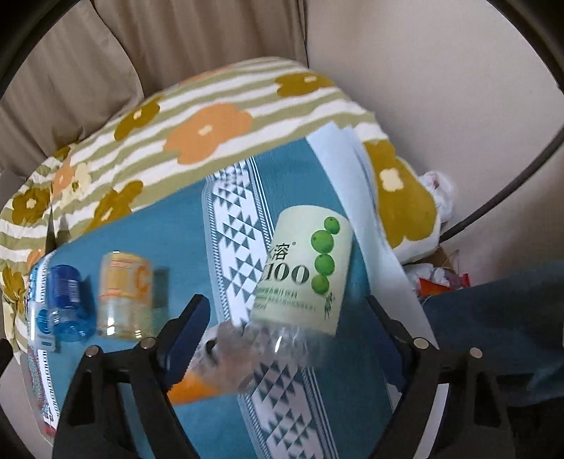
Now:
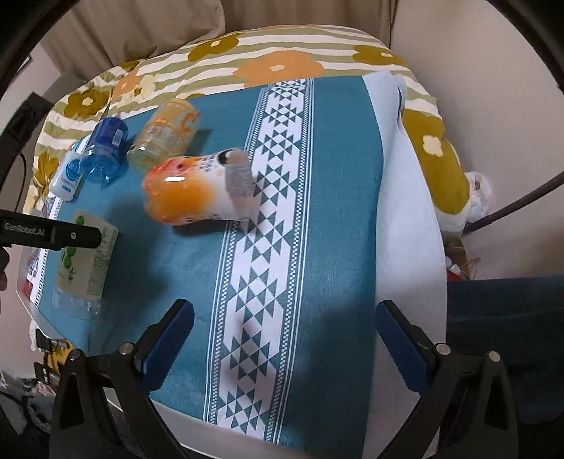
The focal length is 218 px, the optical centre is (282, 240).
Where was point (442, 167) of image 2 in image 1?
[406, 198]
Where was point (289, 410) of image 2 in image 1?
out of view
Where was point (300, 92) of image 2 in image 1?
[246, 189]
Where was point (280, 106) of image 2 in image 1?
[231, 218]
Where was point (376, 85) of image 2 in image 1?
[326, 149]
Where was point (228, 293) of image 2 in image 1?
[263, 435]
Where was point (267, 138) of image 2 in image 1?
[233, 272]
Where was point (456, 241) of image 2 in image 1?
hidden
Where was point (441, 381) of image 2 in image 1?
on the gripper
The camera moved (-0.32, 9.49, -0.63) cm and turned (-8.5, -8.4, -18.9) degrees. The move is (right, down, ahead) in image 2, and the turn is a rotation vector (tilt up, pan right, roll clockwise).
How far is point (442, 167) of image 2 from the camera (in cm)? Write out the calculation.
In image 1: (406, 198)
Lens distortion: too large to triangulate
Estimated depth ≈ 29.4 cm
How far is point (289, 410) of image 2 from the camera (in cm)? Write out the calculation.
In image 1: out of view, so can't triangulate
Estimated depth ≈ 13.0 cm
